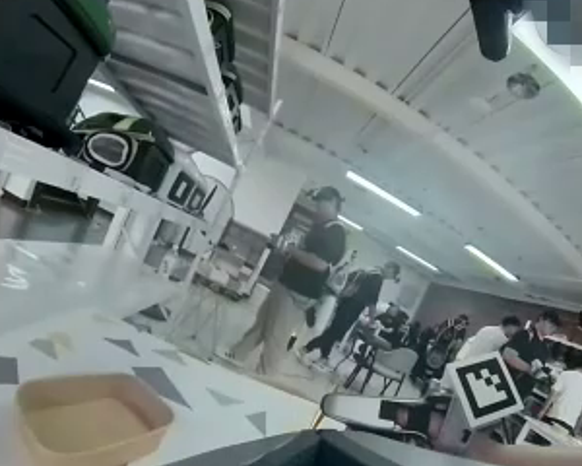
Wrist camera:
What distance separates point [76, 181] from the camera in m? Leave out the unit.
0.48
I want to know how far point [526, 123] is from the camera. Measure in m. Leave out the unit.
1.98
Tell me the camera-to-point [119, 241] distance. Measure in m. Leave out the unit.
1.91
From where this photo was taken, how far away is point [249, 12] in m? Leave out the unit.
1.10
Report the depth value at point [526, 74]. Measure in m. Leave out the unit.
1.27
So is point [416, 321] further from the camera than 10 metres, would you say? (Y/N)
N
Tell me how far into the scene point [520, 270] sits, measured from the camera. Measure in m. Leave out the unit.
3.89
